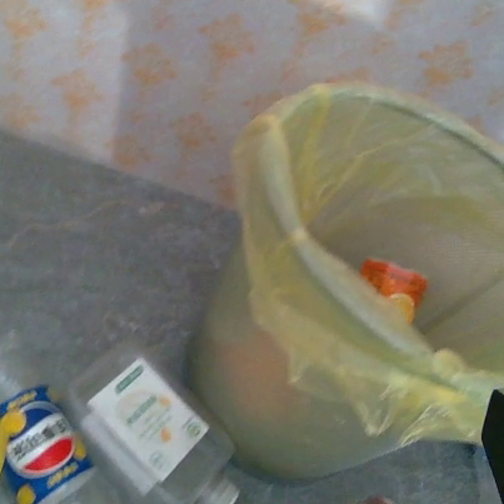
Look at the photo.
gap fingertips the Pepsi-labelled bottle = 31.9 centimeters
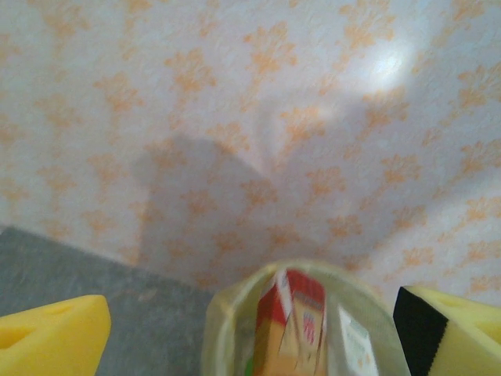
gap fingertips the white label at (361, 360) = 30.0 centimeters
